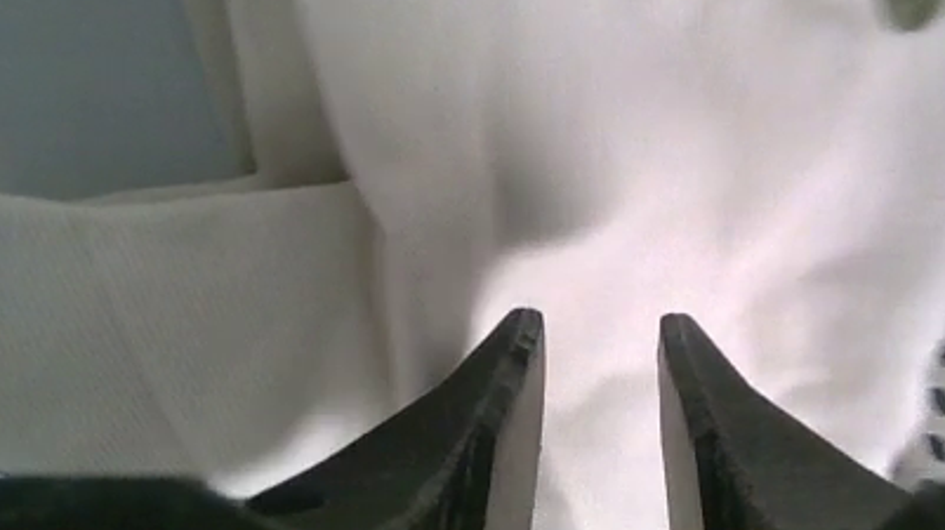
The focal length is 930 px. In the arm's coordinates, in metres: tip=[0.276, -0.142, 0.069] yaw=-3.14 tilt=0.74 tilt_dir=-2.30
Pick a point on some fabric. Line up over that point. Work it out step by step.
Fabric: at (604, 126)
Where the gripper would land: (556, 297)
Gap right in the image ≈ 0.007 m
Gap up in the image ≈ 0.031 m
Image right, in the arm's axes = (cos(yaw), sin(yaw)) = (cos(-3.14), sin(-3.14)) = (-1.000, -0.002)
Image up, in the arm's axes = (-sin(yaw), cos(yaw)) = (0.002, -1.000)
Move = gap right × image right + gap up × image up = 0.007 × (-1.000, -0.002) + 0.031 × (0.002, -1.000) = (-0.007, -0.031) m
New position = tip + move = (0.276, -0.142) + (-0.007, -0.031) = (0.269, -0.173) m
Distance to move = √((-0.007)² + (-0.031)²) = 0.032 m
Lined up to begin with (within 0.02 m)? 0.032 ≥ 0.02, so no
